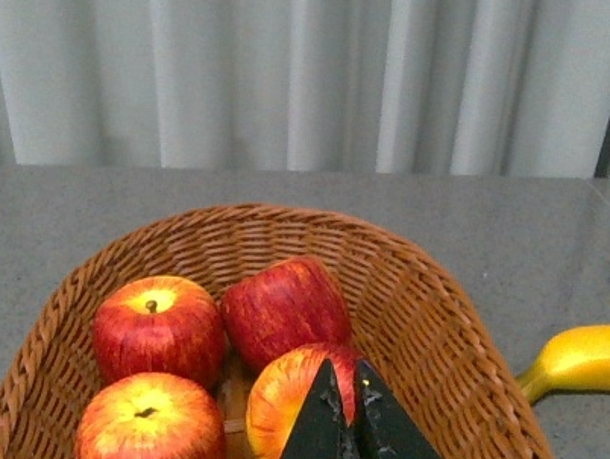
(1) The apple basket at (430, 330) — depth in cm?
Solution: Approximately 35.7 centimeters
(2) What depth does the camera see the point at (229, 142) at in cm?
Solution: Approximately 68.5 centimeters
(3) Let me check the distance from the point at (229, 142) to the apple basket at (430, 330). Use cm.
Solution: Approximately 39.7 centimeters
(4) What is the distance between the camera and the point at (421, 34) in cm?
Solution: Approximately 61.4 centimeters
